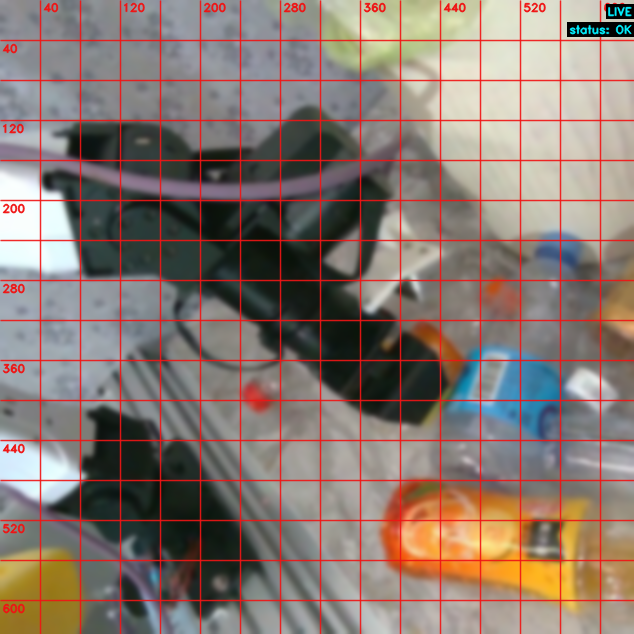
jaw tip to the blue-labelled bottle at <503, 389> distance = 285 mm
